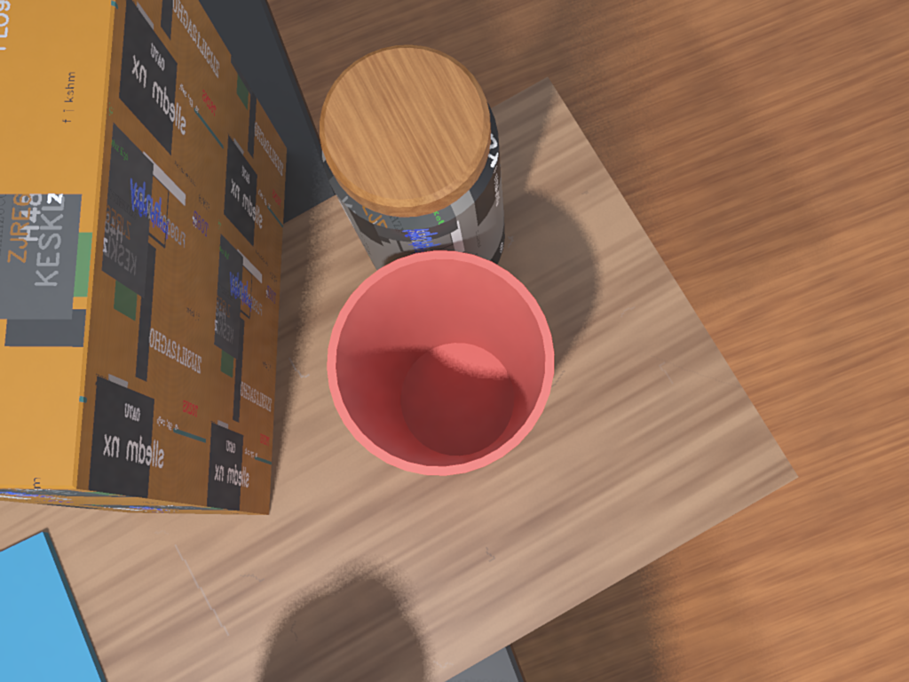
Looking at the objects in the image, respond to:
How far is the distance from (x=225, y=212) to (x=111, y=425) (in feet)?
0.43

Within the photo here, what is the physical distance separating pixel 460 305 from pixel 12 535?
0.738 ft

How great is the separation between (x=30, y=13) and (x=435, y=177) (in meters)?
0.13

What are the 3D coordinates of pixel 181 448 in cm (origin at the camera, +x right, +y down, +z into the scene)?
(-8.8, 3.5, 35.9)

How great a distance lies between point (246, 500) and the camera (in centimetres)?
44.3

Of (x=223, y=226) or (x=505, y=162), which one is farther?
(x=505, y=162)

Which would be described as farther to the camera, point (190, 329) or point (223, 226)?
point (223, 226)

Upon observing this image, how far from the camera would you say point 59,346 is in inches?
11.10

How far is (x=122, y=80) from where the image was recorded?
305mm

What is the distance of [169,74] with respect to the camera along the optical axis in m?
0.34

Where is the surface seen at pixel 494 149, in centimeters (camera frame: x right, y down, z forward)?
(1.4, -6.5, 38.1)

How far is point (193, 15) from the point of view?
1.210ft

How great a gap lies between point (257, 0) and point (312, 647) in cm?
29.8

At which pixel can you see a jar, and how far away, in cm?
(414,155), 36.3 cm

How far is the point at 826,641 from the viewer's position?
111.7 centimetres

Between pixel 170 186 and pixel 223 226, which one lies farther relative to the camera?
pixel 223 226

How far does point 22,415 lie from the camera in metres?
0.28

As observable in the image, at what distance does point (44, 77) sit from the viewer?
0.30 m
